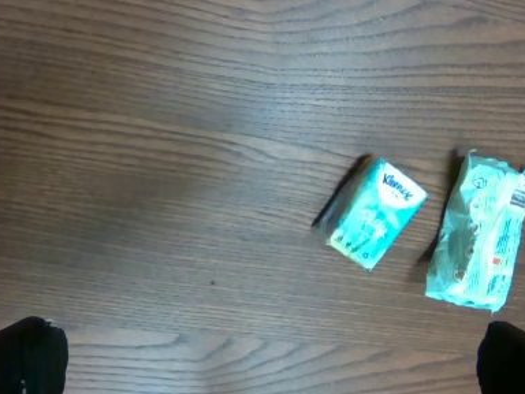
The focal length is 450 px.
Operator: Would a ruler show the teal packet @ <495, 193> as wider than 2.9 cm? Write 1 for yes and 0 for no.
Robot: 1
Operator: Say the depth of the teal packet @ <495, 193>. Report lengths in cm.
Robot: approximately 34.3 cm
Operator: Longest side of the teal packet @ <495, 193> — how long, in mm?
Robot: approximately 115 mm
